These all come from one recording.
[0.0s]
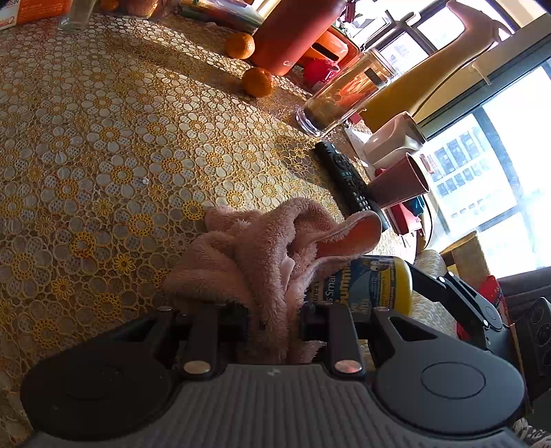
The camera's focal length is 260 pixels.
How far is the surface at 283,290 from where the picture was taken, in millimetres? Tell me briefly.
It's about 109 mm away.
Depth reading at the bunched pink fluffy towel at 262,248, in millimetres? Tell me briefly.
The depth is 115 mm.
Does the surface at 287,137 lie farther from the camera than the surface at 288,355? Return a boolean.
True
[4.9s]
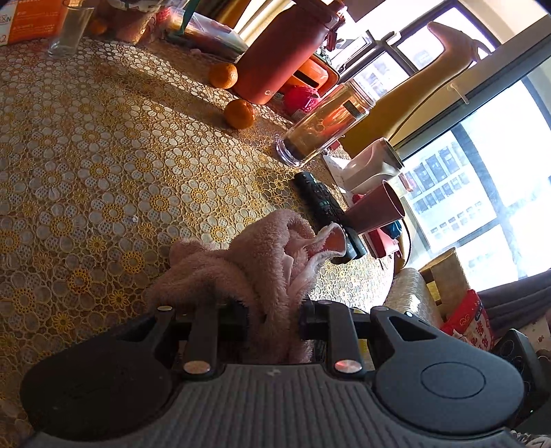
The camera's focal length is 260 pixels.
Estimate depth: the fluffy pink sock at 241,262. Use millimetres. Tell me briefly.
About 123 mm.
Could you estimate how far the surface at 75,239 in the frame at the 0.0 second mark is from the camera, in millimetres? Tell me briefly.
Roughly 138 mm.
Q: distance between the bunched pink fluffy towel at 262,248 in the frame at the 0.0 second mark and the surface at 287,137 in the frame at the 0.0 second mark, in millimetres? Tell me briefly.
About 278 mm apart.
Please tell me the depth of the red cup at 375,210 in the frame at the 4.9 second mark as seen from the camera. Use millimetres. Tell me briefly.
It's 418 mm away.
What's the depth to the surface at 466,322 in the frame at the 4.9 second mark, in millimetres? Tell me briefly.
Depth: 715 mm.
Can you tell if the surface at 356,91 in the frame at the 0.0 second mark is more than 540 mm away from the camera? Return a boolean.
False
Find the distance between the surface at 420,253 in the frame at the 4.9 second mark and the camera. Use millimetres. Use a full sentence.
The camera is 2404 mm from the surface at 420,253 in the frame at the 4.9 second mark.
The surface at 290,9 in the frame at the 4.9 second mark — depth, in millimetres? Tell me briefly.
It's roughly 326 mm from the lens.
